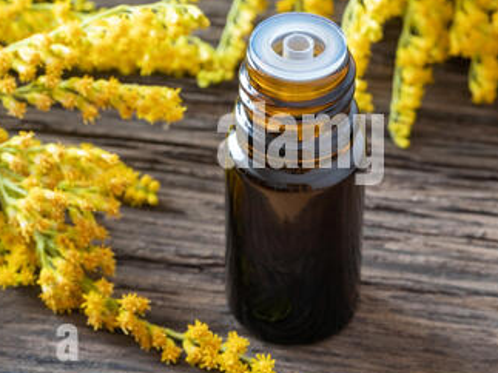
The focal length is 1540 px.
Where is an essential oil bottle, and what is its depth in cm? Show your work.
Location: (293, 182)
Edge pixels: (290, 342), (296, 13)
Size in the image = sqrt((296 - 290)^2 + (342 - 13)^2) = 329 px
Physical size: about 5.6 cm
Distance = focal length * physical size / size in the image = 1540 * 5.6 / 329 = 26.2 cm
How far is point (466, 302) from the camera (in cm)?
28.9
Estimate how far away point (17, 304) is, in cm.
28.7
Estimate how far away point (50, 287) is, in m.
0.274
